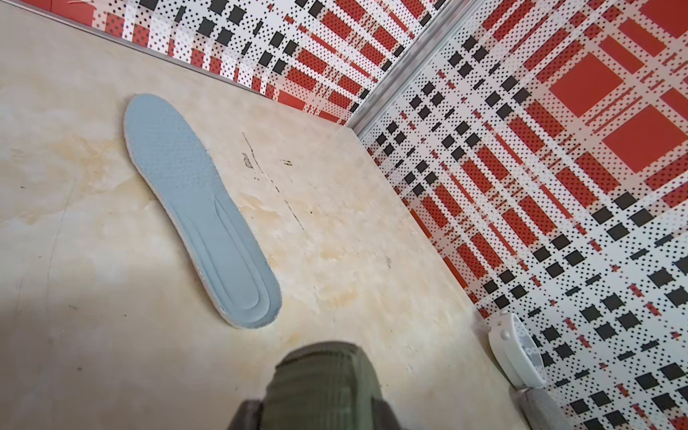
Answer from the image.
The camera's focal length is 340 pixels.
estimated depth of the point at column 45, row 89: 25.0 centimetres.
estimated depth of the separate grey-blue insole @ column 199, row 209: 28.1 centimetres.
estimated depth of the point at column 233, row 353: 23.2 centimetres.
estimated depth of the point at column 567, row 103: 60.5 centimetres.
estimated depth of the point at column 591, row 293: 58.7 centimetres.
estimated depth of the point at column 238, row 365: 23.0 centimetres.
